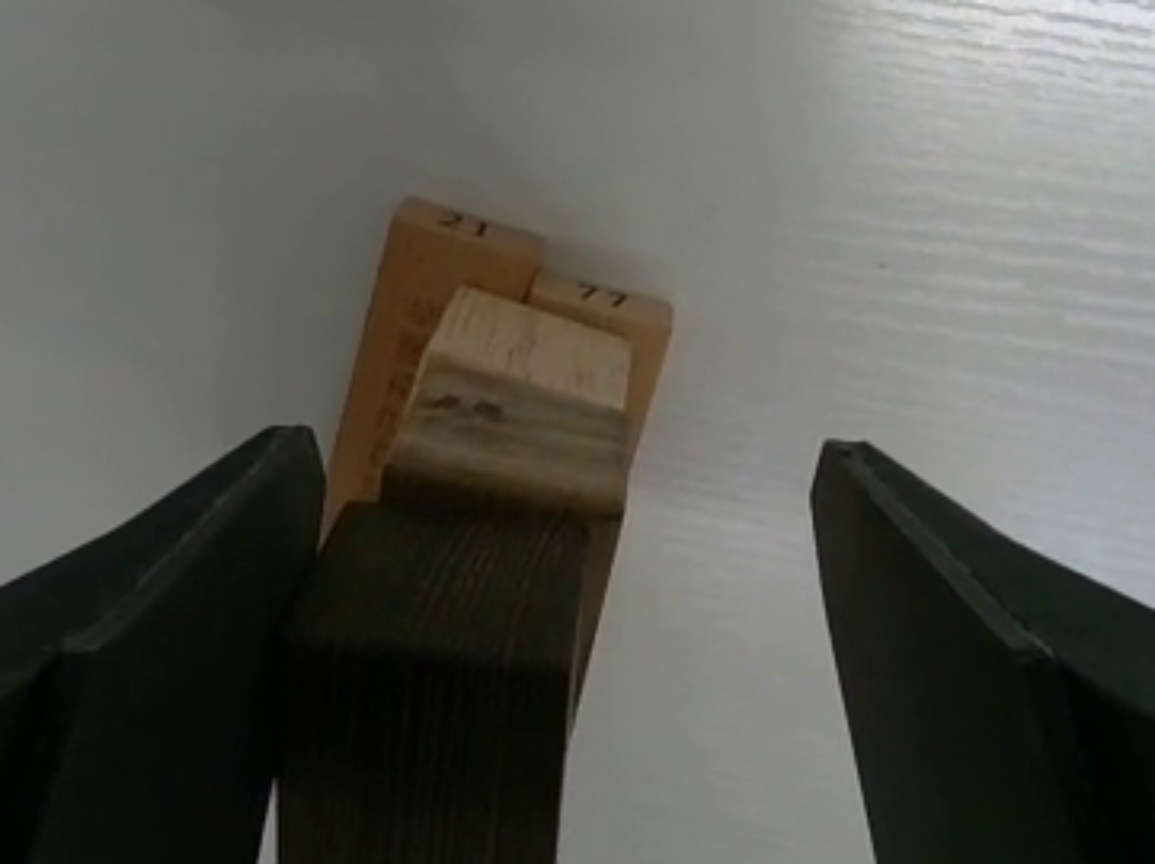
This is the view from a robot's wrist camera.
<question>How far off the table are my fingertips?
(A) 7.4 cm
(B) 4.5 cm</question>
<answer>(A)</answer>
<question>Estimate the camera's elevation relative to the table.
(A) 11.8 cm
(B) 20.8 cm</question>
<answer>(B)</answer>
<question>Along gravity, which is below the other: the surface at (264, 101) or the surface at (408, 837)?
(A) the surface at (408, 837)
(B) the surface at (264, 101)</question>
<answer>(B)</answer>
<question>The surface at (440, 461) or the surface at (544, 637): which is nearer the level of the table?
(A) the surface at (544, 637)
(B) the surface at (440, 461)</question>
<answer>(B)</answer>
